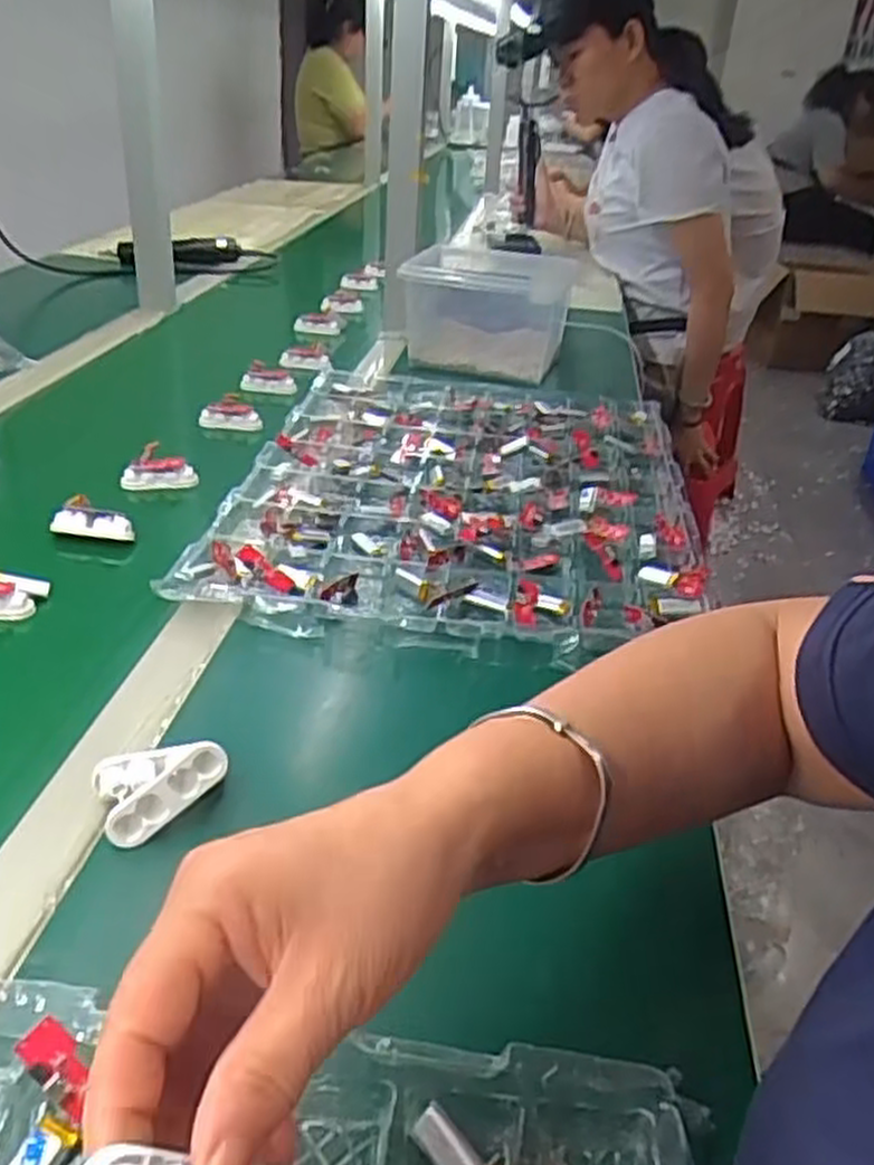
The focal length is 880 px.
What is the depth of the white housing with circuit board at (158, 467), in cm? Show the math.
Edge pixels: (120, 479), (198, 475)
Real size ≈ 6.7 cm
Size in pixels = √((198 − 120)² + (479 − 475)²) = 78 px
Depth = focal length × real size / size in pixels = 880 × 6.7 / 78 = 75.6 cm
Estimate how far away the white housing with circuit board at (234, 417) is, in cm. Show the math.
Edge pixels: (198, 417), (262, 421)
Real size ≈ 6.4 cm
Size in pixels = √((262 − 198)² + (421 − 417)²) = 64 px
Depth = focal length × real size / size in pixels = 880 × 6.4 / 64 = 88.0 cm
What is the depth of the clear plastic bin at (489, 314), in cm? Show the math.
Edge pixels: (397, 273), (579, 272)
Real size ≈ 23.1 cm
Size in pixels = √((579 − 397)² + (273 − 272)²) = 182 px
Depth = focal length × real size / size in pixels = 880 × 23.1 / 182 = 111.7 cm
